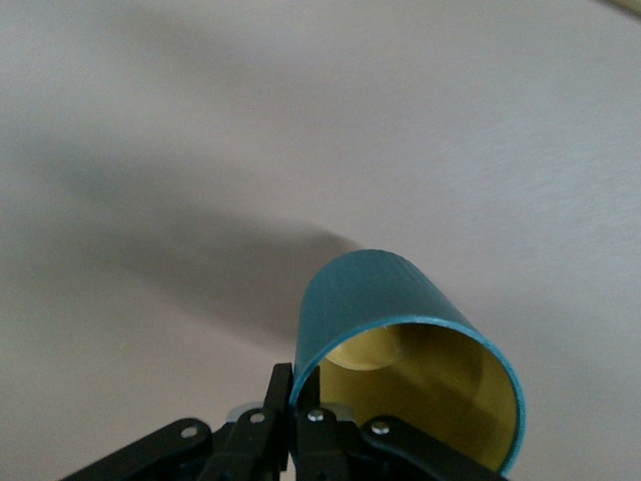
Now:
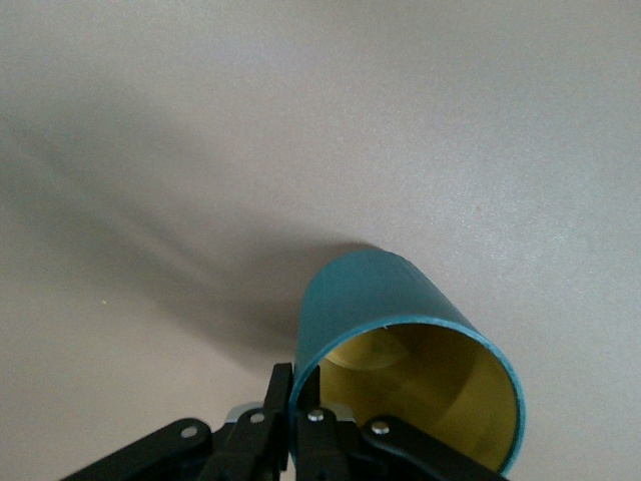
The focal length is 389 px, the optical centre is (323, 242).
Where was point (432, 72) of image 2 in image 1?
[316, 127]
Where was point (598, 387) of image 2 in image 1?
[535, 354]
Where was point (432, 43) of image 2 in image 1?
[311, 106]
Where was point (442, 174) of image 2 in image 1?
[345, 203]
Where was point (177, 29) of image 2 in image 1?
[128, 144]
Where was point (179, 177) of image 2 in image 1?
[153, 246]
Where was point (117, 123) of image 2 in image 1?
[104, 217]
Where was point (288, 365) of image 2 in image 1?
on the gripper
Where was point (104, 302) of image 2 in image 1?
[124, 344]
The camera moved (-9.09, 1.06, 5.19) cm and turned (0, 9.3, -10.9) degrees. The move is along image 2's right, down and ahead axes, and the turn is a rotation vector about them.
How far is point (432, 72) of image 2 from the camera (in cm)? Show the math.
In image 1: (316, 127)
Lens distortion: small
Without the rotation = (316, 127) rotated by (0, -9.3, 10.9) degrees = (275, 120)
Disparity in x = 275 - 432 = -157 px
Pixels from centre = 275 - 323 = -48 px
Depth = (focal length × move right - pixels from centre × move ahead) / disparity = (389 × (-9.09) - (-48) × 5.19) / (-157) = (-3536.01 - (-249.12)) / (-157) = -3286.89 / (-157) = 20.9 cm
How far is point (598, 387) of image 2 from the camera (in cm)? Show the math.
In image 1: (535, 354)
Lens distortion: small
Without the rotation = (535, 354) rotated by (0, -9.3, 10.9) degrees = (437, 377)
Disparity in x = 437 - 598 = -161 px
Pixels from centre = 437 - 323 = 114 px
Depth = (focal length × move right - pixels from centre × move ahead) / disparity = (389 × (-9.09) - 114 × 5.19) / (-161) = (-3536.01 - 591.66) / (-161) = -4127.67 / (-161) = 25.6 cm
